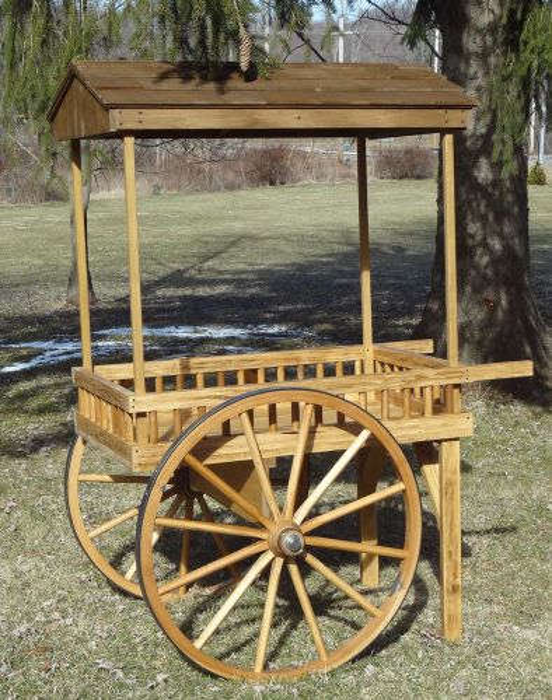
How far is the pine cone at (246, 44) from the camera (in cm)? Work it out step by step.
Edge pixels: (243, 23), (242, 73)
Actual size: about 19.4 cm
Size in pixels = sqrt((243 - 242)^2 + (73 - 23)^2) = 50 px
Focal length: about 1350 px
Distance = focal length * actual size / size in pixels = 1350 * 19.4 / 50 = 523.8 cm
